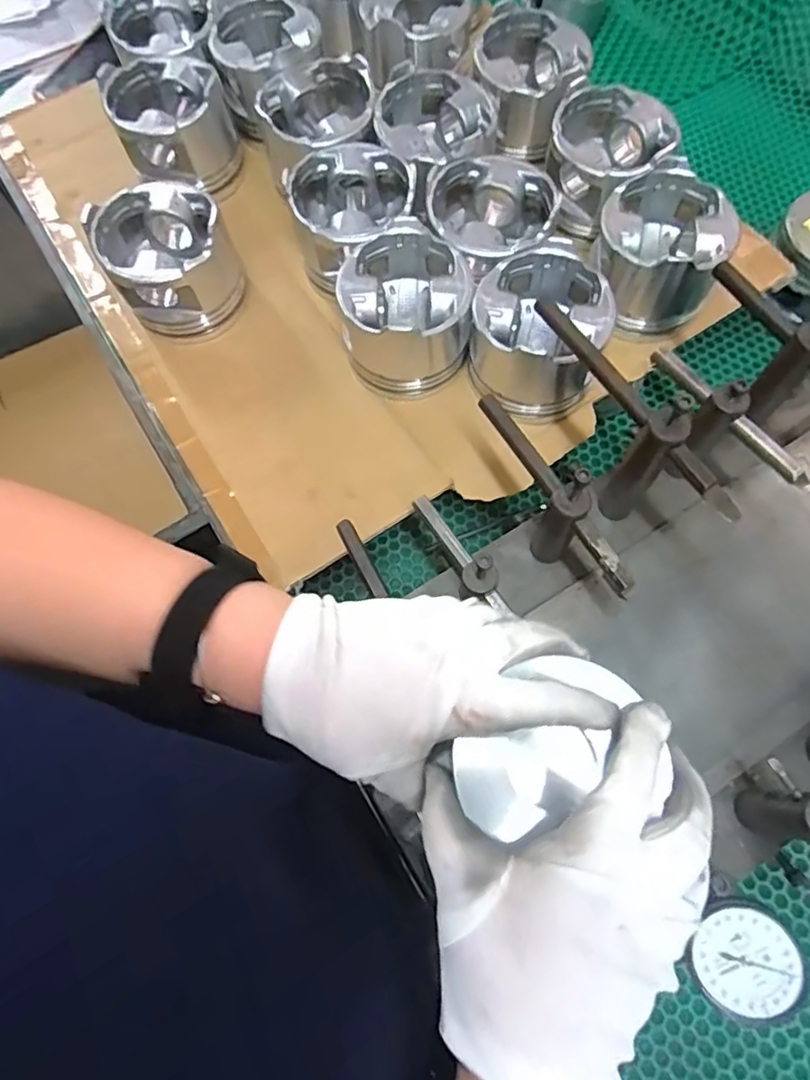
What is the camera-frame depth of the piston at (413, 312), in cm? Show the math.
Edges: (403, 227), (403, 396)
Real size across the view ≈ 13.5 cm
Size in the image = 396 − 227 = 169 px
Focal length ≈ 590 px
Distance = focal length × real size / size in the image = 590 × 13.5 / 169 = 47.1 cm
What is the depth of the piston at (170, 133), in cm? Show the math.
Edges: (102, 69), (232, 180)
Real size across the view ≈ 16.2 cm
Size in the image = √((232 − 102)² + (180 − 69)²) = 171 px
Distance = focal length × real size / size in the image = 590 × 16.2 / 171 = 55.9 cm
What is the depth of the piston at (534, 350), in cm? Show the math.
Edges: (548, 239), (548, 421)
Real size across the view ≈ 14.0 cm
Size in the image = 421 − 239 = 182 px
Distance = focal length × real size / size in the image = 590 × 14.0 / 182 = 45.4 cm
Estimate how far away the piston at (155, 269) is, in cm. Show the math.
Edges: (133, 187), (207, 334)
Real size across the view ≈ 13.9 cm
Size in the image = √((207 − 133)² + (334 − 187)²) = 165 px
Distance = focal length × real size / size in the image = 590 × 13.9 / 165 = 49.7 cm
